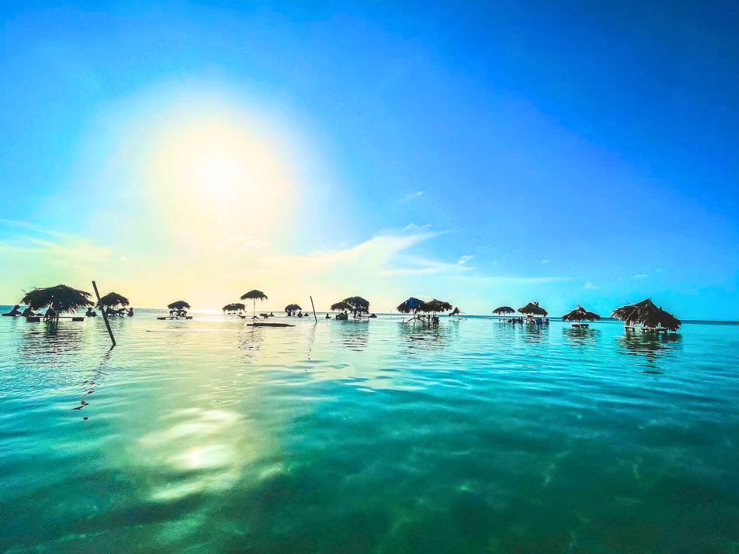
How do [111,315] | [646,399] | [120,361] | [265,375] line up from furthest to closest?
[111,315] → [120,361] → [265,375] → [646,399]

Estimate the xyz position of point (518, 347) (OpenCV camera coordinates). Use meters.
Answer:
(10.02, 4.83, 22.03)

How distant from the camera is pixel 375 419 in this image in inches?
280

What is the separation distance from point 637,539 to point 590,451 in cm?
231

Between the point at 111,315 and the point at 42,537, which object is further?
the point at 111,315

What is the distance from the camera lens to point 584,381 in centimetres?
1096

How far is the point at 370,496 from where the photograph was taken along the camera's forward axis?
4196 millimetres

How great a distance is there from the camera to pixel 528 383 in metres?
10.6

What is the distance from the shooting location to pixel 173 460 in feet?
17.4

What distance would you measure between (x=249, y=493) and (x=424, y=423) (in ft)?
12.0

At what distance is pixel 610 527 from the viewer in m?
3.55

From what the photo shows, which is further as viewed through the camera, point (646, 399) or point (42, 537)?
point (646, 399)

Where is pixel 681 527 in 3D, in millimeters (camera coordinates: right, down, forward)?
(3444, 2774, 3540)

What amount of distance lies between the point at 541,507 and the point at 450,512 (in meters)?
1.12

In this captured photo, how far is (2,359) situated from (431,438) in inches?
755

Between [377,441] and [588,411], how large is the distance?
5271mm

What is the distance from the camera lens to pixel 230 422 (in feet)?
23.1

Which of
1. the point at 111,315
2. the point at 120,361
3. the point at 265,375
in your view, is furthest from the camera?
the point at 111,315

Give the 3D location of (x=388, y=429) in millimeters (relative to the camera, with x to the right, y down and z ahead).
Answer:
(387, 2993, 6548)

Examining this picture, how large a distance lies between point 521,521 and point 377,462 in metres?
2.15

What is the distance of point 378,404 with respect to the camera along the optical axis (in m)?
8.27

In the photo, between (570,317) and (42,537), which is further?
(570,317)

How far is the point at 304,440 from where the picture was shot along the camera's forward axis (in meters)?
5.98
